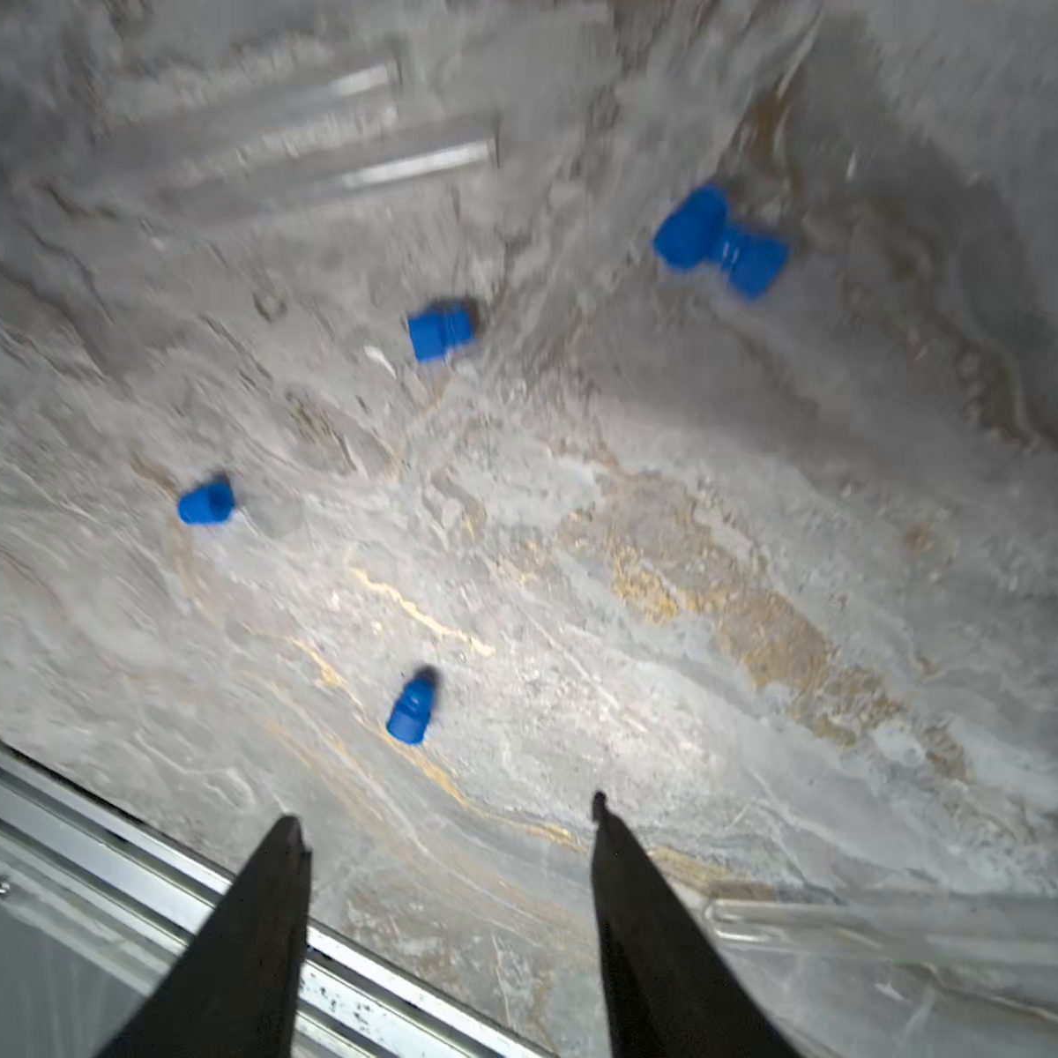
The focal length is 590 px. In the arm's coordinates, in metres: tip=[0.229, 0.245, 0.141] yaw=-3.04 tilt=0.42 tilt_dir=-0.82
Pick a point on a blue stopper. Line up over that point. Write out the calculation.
Blue stopper: at (409, 718)
Spot straight below the gripper: (555, 615)
Offset right in the image: about -0.055 m
Offset up in the image: about -0.041 m
Image right, in the arm's axes = (cos(yaw), sin(yaw)) = (cos(-3.04), sin(-3.04)) = (-0.995, -0.101)
Image up, in the arm's axes = (-sin(yaw), cos(yaw)) = (0.101, -0.995)
Move = offset right * image right + offset up * image up = -0.055 * (-0.995, -0.101) + (-0.041) * (0.101, -0.995) = (0.051, 0.046) m
Target = tip + move = (0.229, 0.245) + (0.051, 0.046) = (0.280, 0.291) m
Distance to move = sqrt(0.051^2 + 0.046^2) = 0.069 m
Lined up before the move (within 0.02 m)? 0.069 >= 0.02, so no
